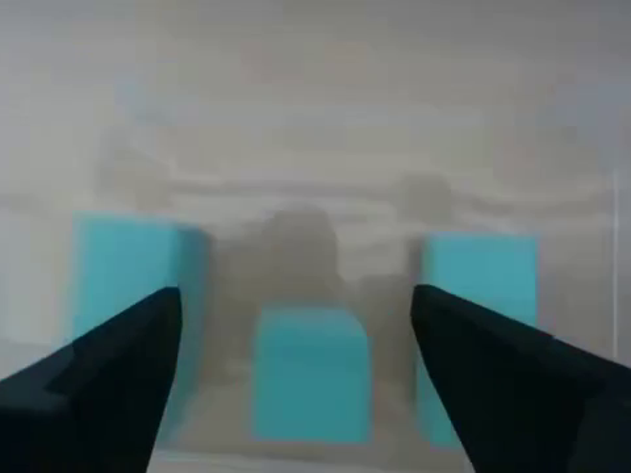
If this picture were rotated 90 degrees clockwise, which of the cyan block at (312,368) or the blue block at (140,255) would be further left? The cyan block
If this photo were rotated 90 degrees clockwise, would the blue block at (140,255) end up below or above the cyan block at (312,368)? Above
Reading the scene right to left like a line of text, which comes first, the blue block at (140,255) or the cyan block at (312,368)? The cyan block
